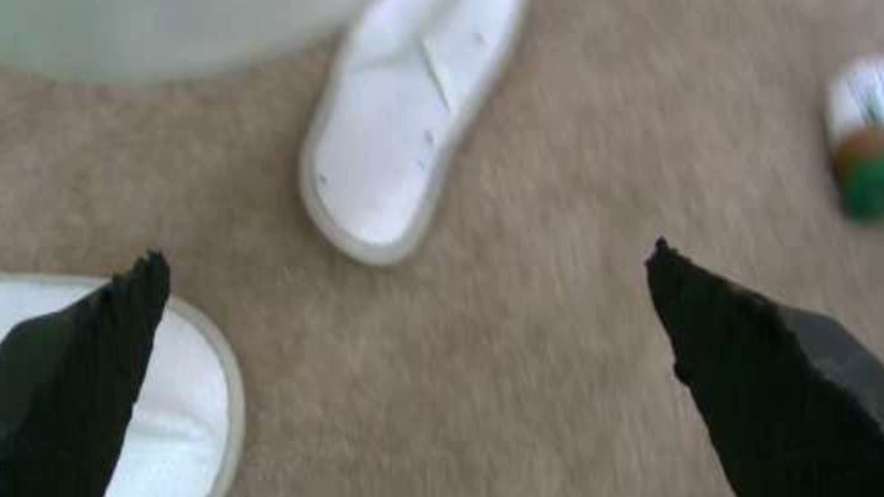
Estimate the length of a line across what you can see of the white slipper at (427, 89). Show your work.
True size ≈ 10.2 cm
Edge pixels: (341, 48), (475, 112)
Size in the image = √((475 - 341)² + (112 - 48)²) = 148 px
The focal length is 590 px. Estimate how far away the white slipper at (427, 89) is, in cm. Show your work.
Distance from the camera = focal length × true size / size in the image = 590 × 10.2 / 148 = 40.7 cm
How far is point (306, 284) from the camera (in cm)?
36.9
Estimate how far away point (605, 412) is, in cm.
37.7
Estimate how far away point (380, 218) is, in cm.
37.4
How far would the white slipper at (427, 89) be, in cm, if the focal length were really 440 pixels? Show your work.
Distance from the camera = focal length × true size / size in the image = 440 × 10.2 / 148 = 30.3 cm
